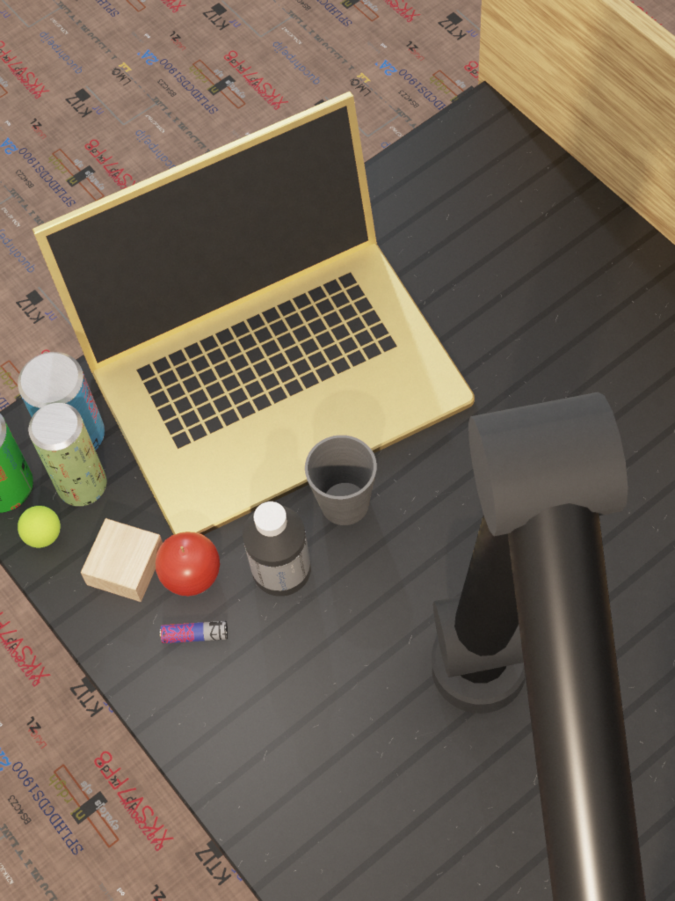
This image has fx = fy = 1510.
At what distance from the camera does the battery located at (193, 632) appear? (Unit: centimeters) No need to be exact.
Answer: 149 cm.
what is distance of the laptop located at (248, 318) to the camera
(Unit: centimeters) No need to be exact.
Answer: 167 cm.
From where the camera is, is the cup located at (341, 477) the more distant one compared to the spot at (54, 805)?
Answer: No.
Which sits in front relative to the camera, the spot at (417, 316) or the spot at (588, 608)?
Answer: The spot at (588, 608).
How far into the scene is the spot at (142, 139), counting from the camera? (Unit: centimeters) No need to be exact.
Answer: 292 cm.
